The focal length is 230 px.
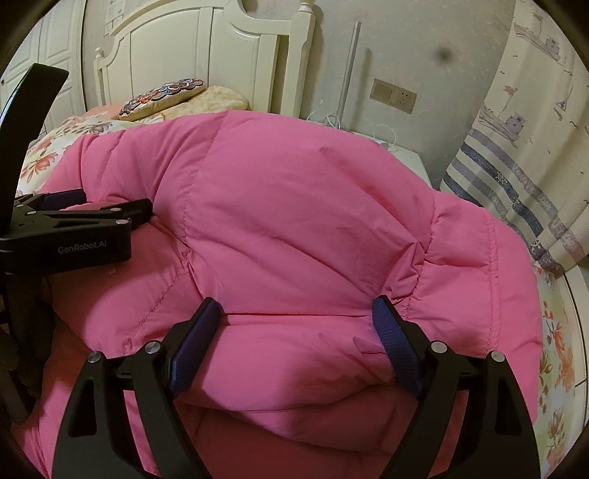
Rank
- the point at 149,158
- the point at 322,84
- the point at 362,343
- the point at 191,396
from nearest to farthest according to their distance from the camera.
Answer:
the point at 191,396 < the point at 362,343 < the point at 149,158 < the point at 322,84

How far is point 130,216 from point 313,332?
0.126 metres

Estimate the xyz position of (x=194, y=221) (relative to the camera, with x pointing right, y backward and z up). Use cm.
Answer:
(-5.7, -11.7, 1.2)

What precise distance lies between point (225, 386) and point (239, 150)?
0.384 feet

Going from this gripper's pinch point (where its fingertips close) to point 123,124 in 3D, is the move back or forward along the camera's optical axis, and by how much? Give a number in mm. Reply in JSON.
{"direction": "forward", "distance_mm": 134}

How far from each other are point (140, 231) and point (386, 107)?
913mm

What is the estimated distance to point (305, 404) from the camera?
0.071 m

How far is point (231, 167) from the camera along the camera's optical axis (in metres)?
0.115

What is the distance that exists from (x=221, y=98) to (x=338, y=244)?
0.874 meters

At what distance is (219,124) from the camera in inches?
5.07

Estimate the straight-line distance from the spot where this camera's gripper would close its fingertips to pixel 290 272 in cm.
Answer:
3.5

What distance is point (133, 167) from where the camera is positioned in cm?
13.4

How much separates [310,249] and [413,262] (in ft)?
0.183

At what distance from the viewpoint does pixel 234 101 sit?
2.432ft

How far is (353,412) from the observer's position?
72 millimetres

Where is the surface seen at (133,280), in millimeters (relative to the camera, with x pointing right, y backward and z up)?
(-87, -97, -20)

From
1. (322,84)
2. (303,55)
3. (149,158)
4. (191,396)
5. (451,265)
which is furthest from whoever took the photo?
(322,84)

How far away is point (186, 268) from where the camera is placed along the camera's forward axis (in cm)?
11.5

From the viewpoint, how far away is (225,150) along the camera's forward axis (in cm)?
12.1

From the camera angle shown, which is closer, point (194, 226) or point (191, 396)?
point (191, 396)

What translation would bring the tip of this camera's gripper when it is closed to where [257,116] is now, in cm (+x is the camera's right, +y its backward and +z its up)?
(-2.6, 0.0, 11.9)

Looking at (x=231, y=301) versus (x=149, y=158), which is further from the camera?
(x=149, y=158)

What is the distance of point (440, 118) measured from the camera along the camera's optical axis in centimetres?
65.8

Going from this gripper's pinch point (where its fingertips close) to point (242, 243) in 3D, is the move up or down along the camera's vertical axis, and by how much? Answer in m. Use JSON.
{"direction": "up", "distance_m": 0.037}

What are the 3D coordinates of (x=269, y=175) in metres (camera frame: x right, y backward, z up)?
(-0.013, -0.109, 0.034)

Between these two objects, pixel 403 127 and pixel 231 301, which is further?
pixel 403 127

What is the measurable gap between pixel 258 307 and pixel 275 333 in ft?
0.055
